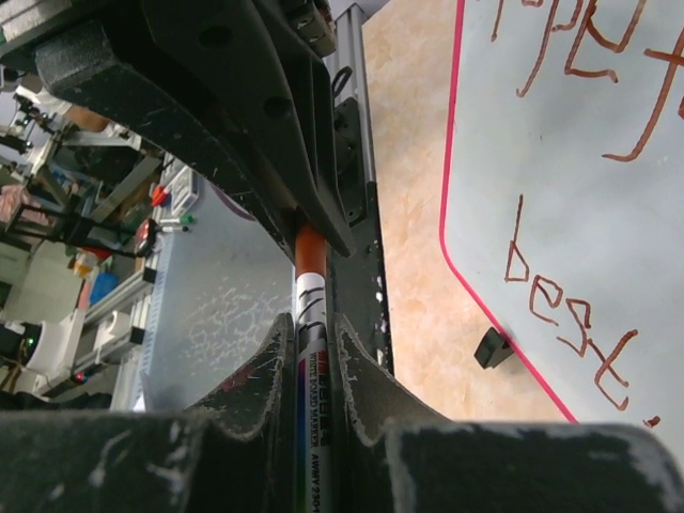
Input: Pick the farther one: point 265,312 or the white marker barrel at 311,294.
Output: point 265,312
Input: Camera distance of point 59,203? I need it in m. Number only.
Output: 3.185
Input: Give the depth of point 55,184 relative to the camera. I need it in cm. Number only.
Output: 317.8
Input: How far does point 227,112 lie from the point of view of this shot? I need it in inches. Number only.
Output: 5.4
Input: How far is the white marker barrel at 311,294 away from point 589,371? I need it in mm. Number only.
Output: 178
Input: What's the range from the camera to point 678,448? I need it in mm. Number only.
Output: 205
